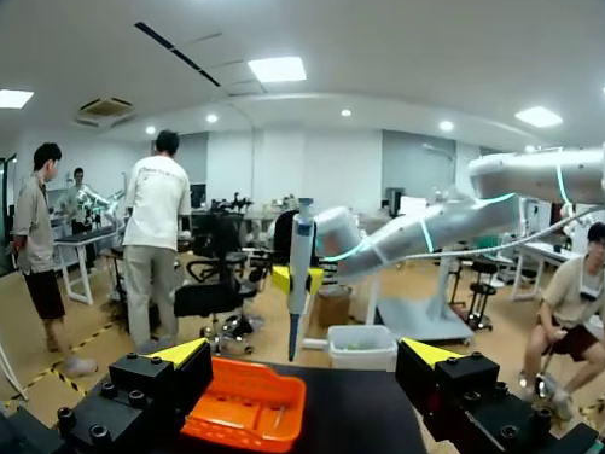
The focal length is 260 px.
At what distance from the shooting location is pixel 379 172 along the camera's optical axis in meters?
4.947

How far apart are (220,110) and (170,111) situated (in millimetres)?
828

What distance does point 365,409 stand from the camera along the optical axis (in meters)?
0.398

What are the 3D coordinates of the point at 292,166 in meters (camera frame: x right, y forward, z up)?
(-0.187, 4.943, 1.199)

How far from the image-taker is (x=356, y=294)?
2745mm

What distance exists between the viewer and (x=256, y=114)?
4.134 m

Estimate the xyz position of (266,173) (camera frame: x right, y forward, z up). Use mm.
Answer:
(-715, 5004, 1074)

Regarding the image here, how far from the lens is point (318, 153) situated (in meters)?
4.951

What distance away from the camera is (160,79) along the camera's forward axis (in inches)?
94.99

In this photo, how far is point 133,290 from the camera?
54.60 inches

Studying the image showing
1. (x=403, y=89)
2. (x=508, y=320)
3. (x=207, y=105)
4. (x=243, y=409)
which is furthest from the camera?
(x=207, y=105)

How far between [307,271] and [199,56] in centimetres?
279.4

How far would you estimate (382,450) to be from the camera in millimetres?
291

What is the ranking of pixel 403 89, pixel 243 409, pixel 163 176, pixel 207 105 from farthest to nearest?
1. pixel 207 105
2. pixel 403 89
3. pixel 163 176
4. pixel 243 409

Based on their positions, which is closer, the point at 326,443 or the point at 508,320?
the point at 326,443

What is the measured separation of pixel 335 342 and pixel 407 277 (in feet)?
7.721

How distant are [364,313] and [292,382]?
81.26 inches

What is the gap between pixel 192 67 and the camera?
7.514ft

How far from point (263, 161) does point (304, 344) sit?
12.905 feet

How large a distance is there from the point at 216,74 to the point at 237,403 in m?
3.268

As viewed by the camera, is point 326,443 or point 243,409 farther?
point 243,409

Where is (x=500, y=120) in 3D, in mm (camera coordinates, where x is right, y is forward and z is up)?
(3223, 3011, 1848)

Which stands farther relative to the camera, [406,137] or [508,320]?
[406,137]
